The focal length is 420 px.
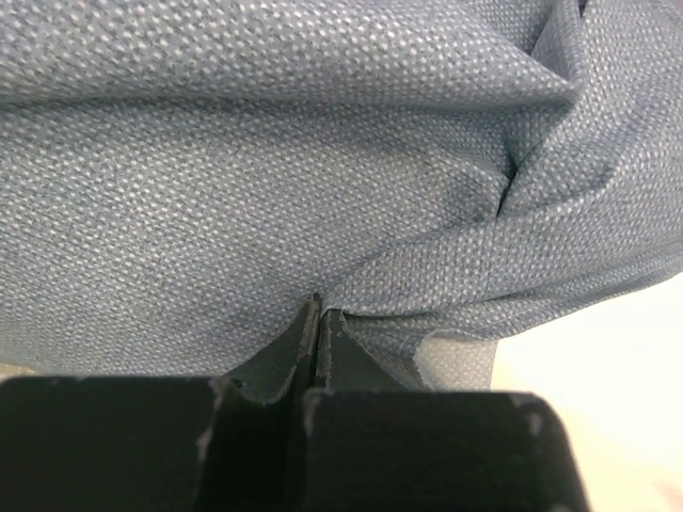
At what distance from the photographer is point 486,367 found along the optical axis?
0.166 metres

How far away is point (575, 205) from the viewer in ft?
0.440

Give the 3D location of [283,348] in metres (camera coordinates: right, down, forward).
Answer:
(-0.013, 0.021, 0.098)

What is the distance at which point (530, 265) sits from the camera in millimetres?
141

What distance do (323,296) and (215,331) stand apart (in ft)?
0.131

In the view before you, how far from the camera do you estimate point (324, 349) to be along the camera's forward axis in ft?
0.326

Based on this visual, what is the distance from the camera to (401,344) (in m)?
0.146

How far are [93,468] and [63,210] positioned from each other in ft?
0.377

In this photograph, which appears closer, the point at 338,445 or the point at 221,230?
the point at 338,445

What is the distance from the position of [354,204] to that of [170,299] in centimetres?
6.8

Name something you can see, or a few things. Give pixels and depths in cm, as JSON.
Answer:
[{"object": "pillowcase", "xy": [268, 160], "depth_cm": 13.2}]

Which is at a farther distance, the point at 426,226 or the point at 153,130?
the point at 426,226

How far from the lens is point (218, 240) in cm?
13.3

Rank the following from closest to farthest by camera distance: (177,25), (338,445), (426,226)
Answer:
(338,445) → (177,25) → (426,226)

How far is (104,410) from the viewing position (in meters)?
0.032

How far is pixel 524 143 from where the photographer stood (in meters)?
0.141

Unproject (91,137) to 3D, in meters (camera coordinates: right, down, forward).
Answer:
(-0.072, -0.035, 0.120)
